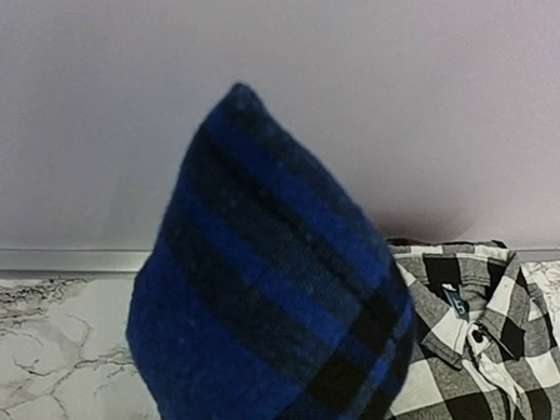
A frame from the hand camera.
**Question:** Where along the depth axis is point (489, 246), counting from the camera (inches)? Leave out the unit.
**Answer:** 14.7

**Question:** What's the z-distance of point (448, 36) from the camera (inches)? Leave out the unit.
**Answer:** 9.6

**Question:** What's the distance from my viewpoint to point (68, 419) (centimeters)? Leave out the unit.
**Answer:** 26.0

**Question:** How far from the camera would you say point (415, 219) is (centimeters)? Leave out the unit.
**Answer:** 42.7

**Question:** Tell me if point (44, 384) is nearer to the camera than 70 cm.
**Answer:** yes

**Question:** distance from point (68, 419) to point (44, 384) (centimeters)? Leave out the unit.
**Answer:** 3.3

